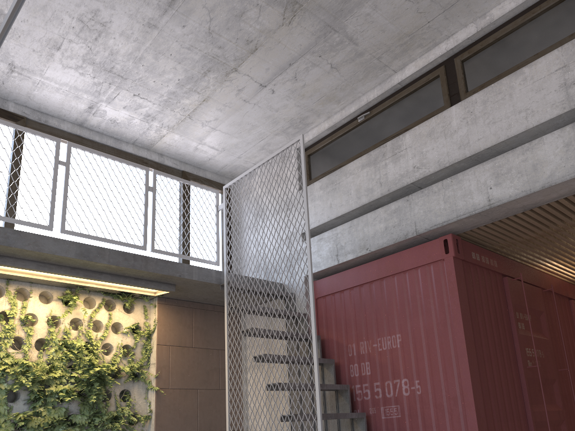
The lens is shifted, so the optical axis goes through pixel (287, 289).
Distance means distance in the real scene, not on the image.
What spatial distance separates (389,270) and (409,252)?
0.92 feet

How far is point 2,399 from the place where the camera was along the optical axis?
465 centimetres

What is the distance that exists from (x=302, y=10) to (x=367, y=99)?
1.41m

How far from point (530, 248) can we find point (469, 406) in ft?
6.95

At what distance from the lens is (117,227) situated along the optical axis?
596cm

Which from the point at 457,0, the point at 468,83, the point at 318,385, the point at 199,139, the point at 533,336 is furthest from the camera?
the point at 199,139

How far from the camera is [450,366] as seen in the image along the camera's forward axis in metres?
4.46

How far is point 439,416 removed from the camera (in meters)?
4.47

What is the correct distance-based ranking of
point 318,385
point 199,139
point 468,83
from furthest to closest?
point 199,139 → point 468,83 → point 318,385

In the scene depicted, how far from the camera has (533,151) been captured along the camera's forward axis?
405cm

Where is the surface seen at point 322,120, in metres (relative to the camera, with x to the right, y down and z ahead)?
(0.42, -2.08, 6.06)

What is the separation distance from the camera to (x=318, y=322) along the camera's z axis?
5.80 m

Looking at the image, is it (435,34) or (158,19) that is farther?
(435,34)

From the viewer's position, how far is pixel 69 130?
5818 millimetres

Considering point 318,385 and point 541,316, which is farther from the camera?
point 541,316

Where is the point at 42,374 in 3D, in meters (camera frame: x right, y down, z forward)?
(-2.43, 0.84, 4.90)

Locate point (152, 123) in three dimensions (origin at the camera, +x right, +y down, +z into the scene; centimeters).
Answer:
(-163, -201, 595)

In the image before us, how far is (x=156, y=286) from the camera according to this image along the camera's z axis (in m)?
5.28

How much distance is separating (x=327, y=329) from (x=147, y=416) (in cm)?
225

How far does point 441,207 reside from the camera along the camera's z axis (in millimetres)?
4631

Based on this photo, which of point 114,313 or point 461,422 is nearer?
point 461,422

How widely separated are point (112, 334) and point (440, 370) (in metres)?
3.56

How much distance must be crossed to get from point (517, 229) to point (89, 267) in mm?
4193
